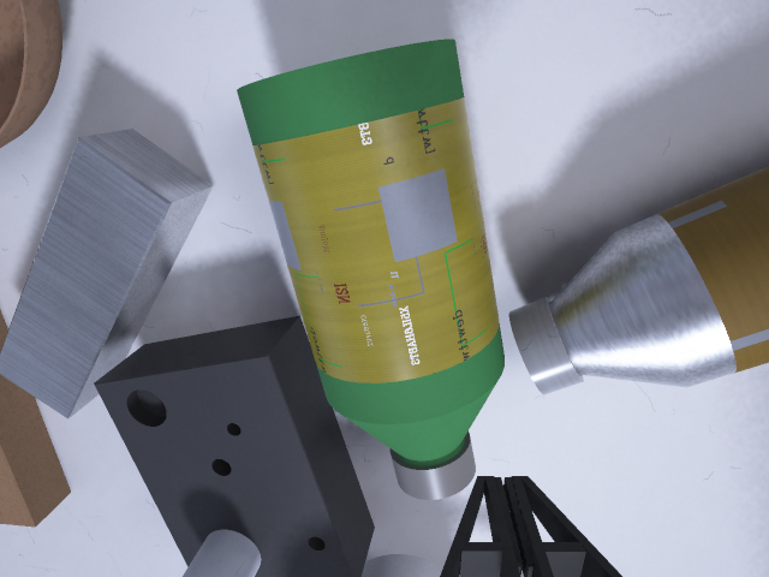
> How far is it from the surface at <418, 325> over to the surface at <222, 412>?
10 cm
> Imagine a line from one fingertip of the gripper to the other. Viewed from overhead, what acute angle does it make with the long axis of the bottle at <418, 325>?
78°
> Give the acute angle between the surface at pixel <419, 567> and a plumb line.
4°
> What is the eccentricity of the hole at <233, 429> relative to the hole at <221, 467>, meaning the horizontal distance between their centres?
2 cm
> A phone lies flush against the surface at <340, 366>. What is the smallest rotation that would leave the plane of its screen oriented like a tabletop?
27°
